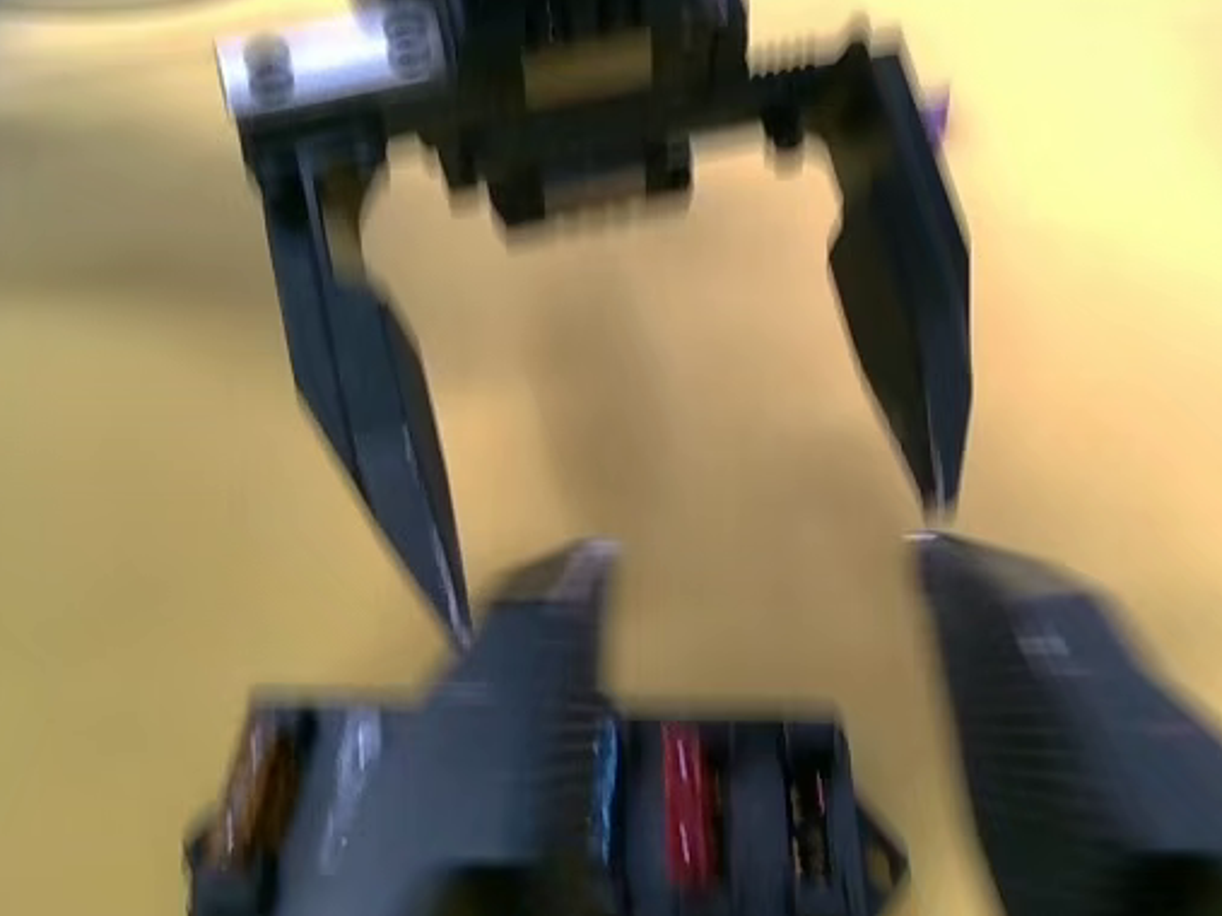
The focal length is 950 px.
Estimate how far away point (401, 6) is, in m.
0.143
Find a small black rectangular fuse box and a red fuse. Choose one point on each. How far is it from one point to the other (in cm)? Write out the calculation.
Small black rectangular fuse box: at (741, 868), depth: about 13.2 cm
Red fuse: at (688, 772), depth: about 13.7 cm
Difference across the image: about 1.4 cm
Depth difference = 13.7 - 13.2 = 0.5 cm
Straight-line distance = sqrt(difference across the image^2 + depth difference^2) = sqrt(1.4^2 + 0.5^2) = 1.5 cm
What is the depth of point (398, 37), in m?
0.139
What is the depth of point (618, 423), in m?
0.207
